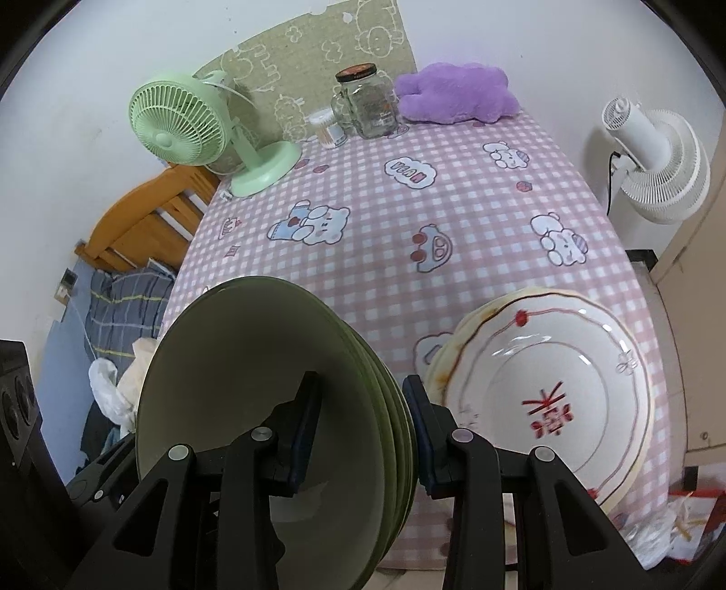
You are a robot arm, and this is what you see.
(1) Along the viewing direction, how far away is point column 207, row 189?
[a] 87 cm
[b] 31 cm
[c] 62 cm
[d] 44 cm
Solution: [c]
(2) Compare the depth of point column 520, row 323 and point column 271, row 163. Which is farther?
[a] point column 520, row 323
[b] point column 271, row 163
Solution: [b]
(3) How long would a straight line from point column 562, row 371 to point column 247, row 426 be?
[a] 23 cm
[b] 12 cm
Solution: [a]
(4) Quick one: point column 125, row 287 nearer the lens than point column 562, row 371?
[a] No
[b] Yes
Solution: [a]
(5) Distance of point column 247, row 426 from the lens?
[a] 13 cm
[b] 4 cm
[c] 9 cm
[d] 6 cm
Solution: [a]
(6) From this vantage point, how far off is point column 439, row 234?
[a] 46 cm
[b] 31 cm
Solution: [b]
